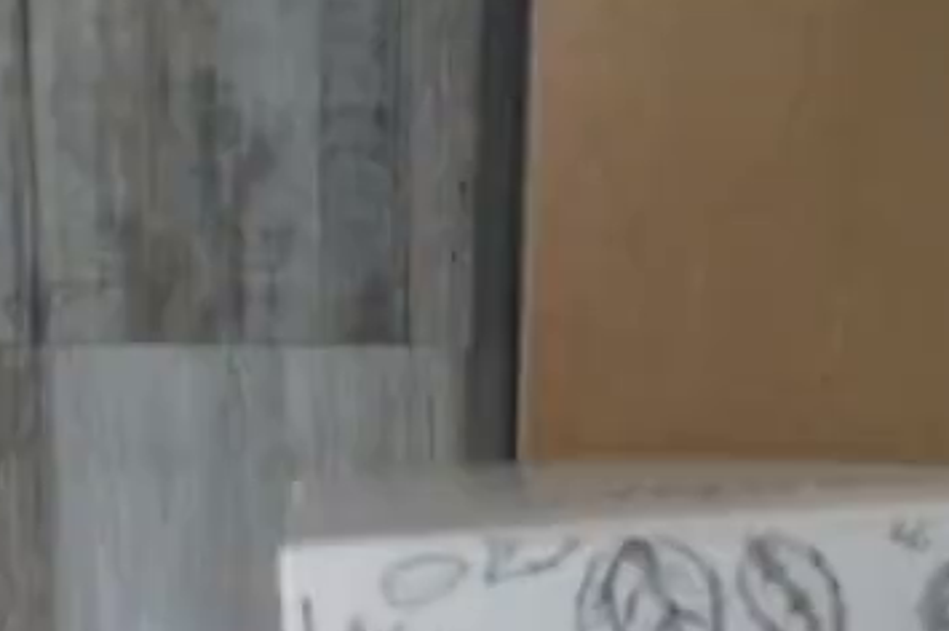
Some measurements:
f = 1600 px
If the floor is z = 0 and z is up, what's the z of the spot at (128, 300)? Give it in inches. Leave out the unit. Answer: 0.0
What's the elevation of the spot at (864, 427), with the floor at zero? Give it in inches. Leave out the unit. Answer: 2.9
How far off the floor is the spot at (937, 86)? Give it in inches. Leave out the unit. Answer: 2.9
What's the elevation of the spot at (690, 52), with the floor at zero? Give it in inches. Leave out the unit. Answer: 2.9
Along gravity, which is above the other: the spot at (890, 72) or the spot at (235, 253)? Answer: spot at (890, 72)
